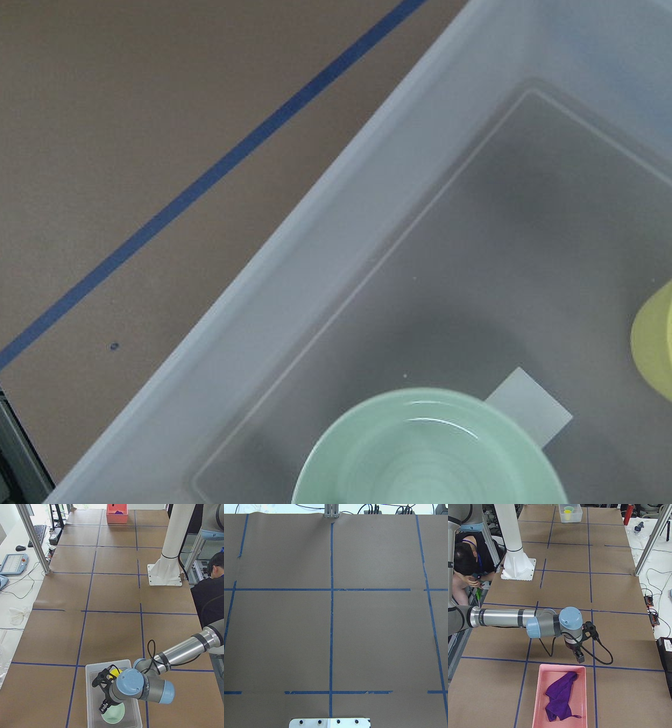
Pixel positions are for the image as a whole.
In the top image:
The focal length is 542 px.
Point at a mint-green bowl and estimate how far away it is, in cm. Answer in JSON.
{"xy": [432, 475], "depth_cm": 26.1}
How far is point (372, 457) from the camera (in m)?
0.260
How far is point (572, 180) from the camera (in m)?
0.280
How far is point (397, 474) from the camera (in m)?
0.263
